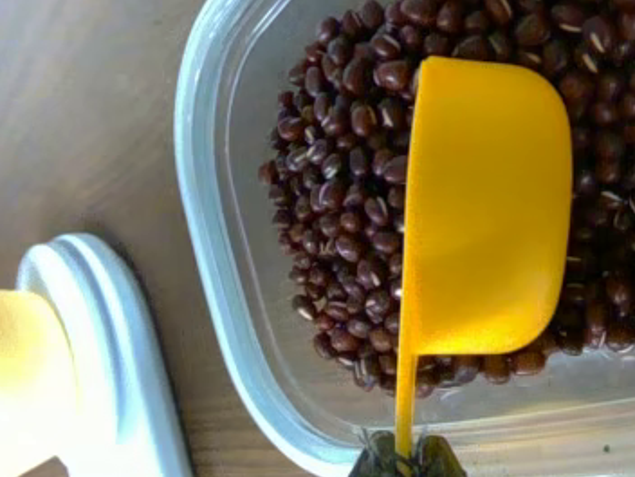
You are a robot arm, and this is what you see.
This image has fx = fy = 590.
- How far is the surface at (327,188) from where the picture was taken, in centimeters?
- approx. 14.7 centimeters
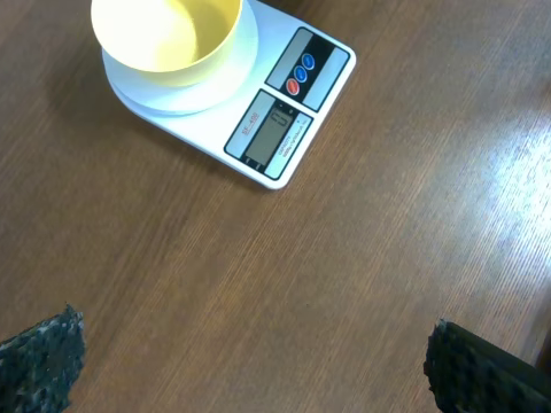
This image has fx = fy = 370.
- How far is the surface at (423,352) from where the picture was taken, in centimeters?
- approx. 30.8 centimeters
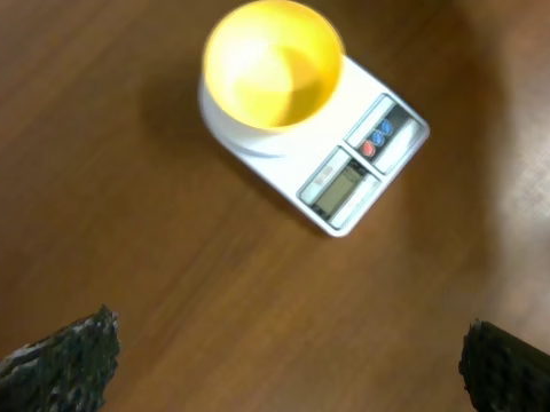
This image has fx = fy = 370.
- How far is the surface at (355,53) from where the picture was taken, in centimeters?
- approx. 40.8 centimeters
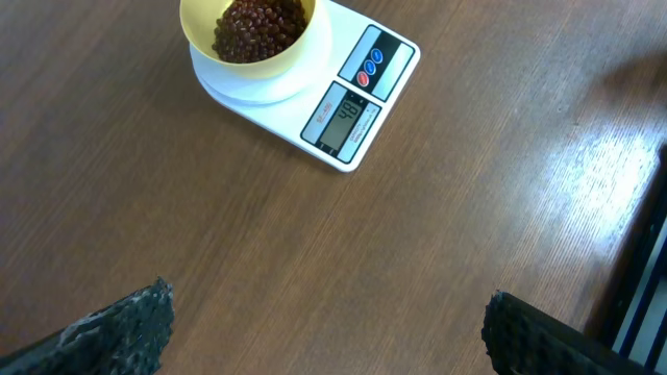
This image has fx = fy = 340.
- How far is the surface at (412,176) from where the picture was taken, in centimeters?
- approx. 33.4 centimeters
